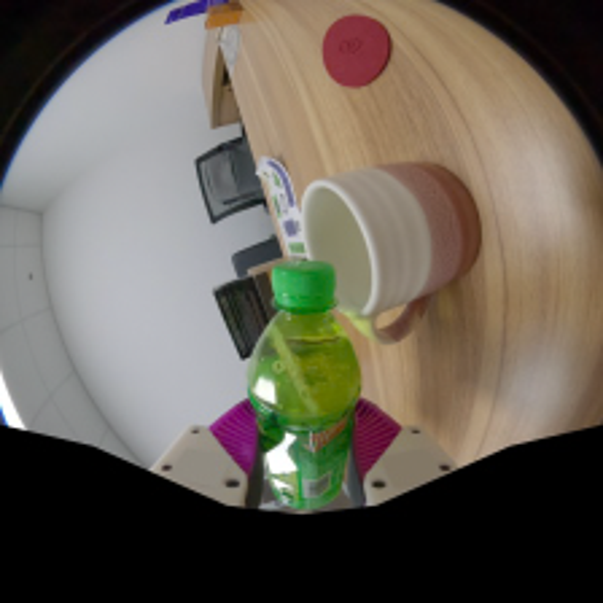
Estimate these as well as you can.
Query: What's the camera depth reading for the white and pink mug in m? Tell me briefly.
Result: Close to 0.091 metres.
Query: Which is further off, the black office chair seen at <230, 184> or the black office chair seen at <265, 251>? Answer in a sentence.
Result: My answer is the black office chair seen at <265, 251>.
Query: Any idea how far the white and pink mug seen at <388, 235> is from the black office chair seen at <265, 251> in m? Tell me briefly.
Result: Estimated: 1.272 metres.
